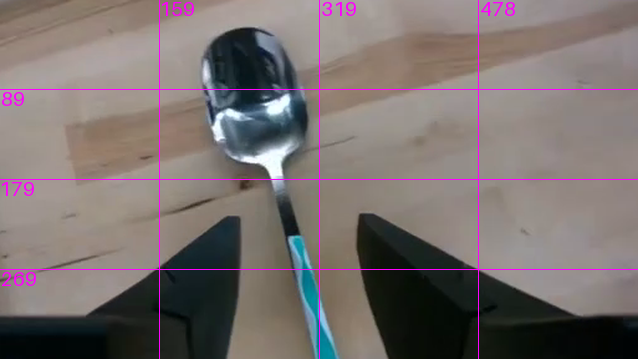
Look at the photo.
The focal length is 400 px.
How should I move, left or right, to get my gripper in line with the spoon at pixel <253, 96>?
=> Left
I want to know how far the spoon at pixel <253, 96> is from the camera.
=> About 14.7 centimetres
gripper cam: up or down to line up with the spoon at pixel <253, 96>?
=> Up
